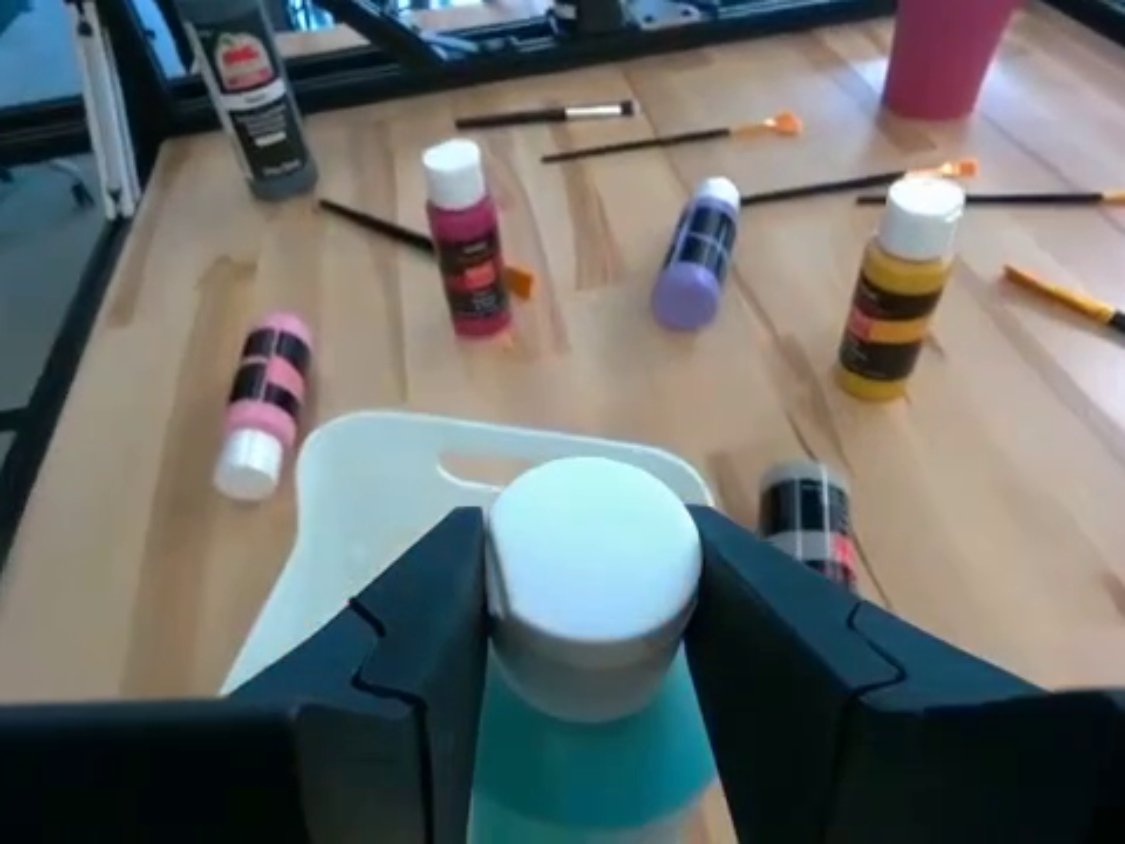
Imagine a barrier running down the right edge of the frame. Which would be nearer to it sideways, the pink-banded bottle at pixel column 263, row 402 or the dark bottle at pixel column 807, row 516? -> the dark bottle
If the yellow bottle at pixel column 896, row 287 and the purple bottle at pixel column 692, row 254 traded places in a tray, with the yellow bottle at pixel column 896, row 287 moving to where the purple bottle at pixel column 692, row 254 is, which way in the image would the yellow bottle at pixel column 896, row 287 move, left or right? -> left
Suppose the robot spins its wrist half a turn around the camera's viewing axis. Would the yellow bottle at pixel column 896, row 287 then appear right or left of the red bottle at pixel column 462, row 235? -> left
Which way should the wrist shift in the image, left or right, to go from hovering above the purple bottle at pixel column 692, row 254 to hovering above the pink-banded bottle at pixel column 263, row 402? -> left
